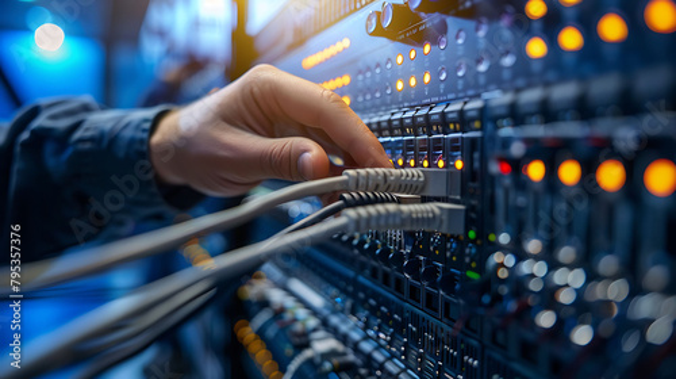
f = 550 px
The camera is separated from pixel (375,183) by 23.2 cm.
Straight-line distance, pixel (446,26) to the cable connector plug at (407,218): 8.3 cm.
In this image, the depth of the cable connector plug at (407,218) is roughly 21.7 cm.
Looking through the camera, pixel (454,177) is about 23.0 cm away.
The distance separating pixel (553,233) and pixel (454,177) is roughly 5.6 cm.
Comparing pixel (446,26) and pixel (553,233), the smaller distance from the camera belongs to pixel (553,233).
